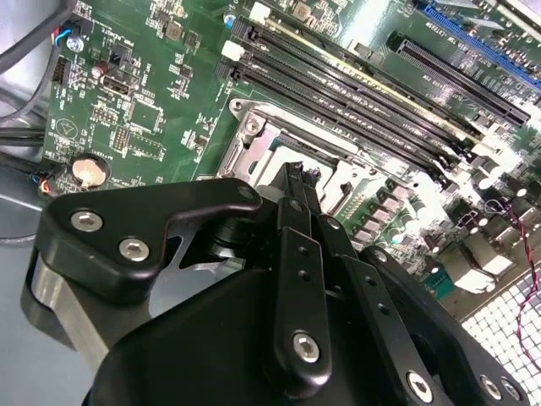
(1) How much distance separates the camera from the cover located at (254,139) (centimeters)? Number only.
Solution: 19.2
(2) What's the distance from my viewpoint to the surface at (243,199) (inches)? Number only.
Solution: 4.4
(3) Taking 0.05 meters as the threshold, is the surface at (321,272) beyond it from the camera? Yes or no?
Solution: Yes
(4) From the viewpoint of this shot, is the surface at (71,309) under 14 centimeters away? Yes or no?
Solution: Yes
